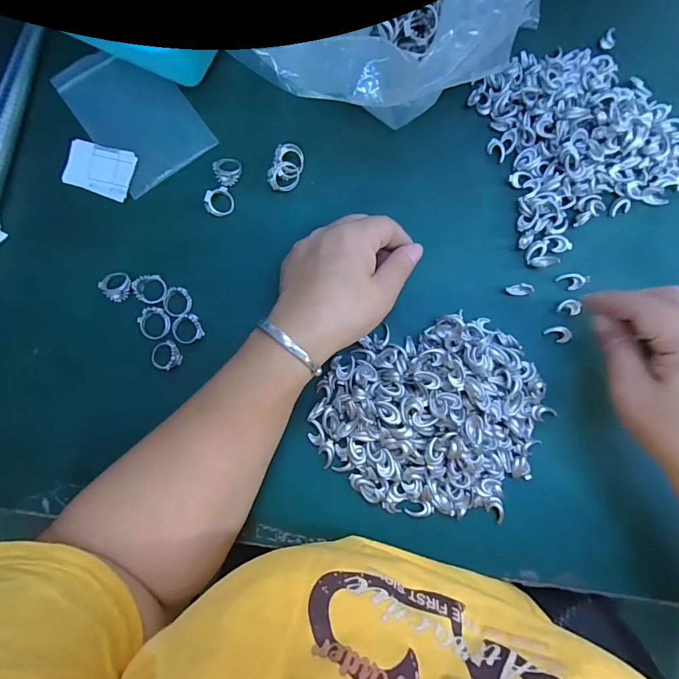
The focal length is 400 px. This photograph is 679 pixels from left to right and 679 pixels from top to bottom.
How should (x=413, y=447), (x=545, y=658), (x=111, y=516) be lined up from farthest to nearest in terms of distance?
1. (x=413, y=447)
2. (x=111, y=516)
3. (x=545, y=658)

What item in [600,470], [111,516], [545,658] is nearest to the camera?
[545,658]

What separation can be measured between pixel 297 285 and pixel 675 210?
1.007 feet

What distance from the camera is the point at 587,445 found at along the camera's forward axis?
0.301 metres

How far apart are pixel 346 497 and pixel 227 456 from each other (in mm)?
108

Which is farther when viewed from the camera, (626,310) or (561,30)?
(561,30)

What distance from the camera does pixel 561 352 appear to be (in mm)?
304

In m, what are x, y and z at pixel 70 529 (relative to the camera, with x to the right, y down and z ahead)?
(-0.155, 0.109, 0.229)

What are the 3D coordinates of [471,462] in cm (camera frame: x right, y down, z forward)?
(8.9, 8.3, 27.3)

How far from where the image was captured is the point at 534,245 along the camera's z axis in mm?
310

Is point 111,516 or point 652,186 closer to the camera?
point 111,516

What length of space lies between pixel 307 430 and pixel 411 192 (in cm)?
20.6

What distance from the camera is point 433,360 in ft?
0.939

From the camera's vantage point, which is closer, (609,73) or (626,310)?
(626,310)

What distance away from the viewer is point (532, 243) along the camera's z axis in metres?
0.311

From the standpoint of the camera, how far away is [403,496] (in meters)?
0.284

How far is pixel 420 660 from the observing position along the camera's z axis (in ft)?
0.565

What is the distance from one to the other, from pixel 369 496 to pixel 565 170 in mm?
285

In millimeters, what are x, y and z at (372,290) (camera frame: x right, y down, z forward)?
(21, -31, 251)

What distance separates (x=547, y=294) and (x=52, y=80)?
1.384 ft

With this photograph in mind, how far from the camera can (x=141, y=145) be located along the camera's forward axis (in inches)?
12.20

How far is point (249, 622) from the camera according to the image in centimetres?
15.6

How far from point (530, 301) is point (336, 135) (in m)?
0.200
